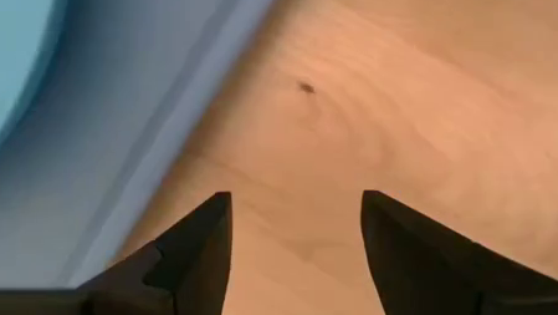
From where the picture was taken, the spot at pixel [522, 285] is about 6.1 cm away.
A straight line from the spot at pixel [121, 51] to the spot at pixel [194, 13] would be 3.6 cm long.
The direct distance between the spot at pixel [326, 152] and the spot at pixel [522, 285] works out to 10.4 cm.
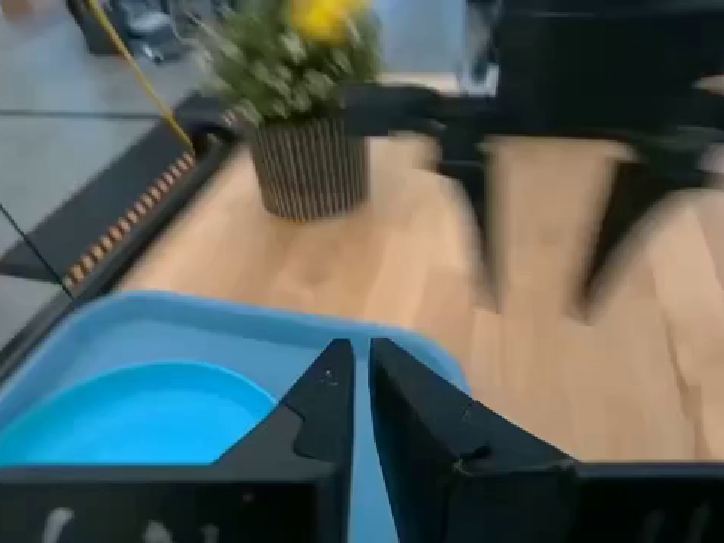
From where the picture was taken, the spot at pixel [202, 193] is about 61.4 cm away.
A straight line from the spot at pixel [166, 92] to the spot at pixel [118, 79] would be 71.2 cm long.
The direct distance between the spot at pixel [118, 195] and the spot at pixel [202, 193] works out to 199.3 cm.
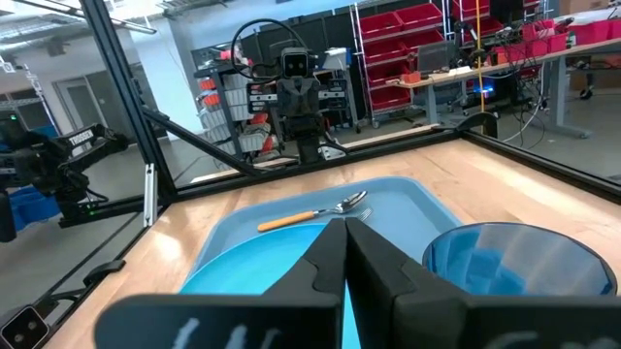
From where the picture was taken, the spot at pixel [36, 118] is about 368.1 cm away.
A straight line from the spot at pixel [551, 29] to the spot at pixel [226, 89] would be 263.5 cm long.
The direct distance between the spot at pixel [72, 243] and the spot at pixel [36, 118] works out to 195.5 cm.
